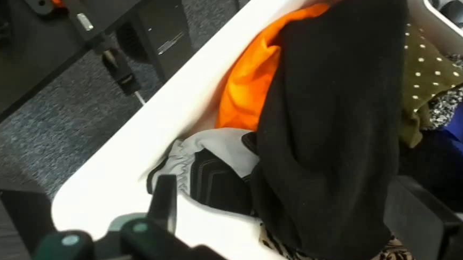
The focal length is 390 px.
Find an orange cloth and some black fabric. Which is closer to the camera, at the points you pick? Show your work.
Orange cloth: pixel (253, 68), depth ≈ 39.2 cm
Black fabric: pixel (325, 171), depth ≈ 35.0 cm
Depths: 35.0 < 39.2
Closer to the camera: black fabric
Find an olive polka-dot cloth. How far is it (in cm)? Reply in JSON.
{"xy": [432, 75], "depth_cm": 34.8}
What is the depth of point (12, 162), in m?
1.18
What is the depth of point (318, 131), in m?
0.35
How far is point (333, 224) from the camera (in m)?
0.35
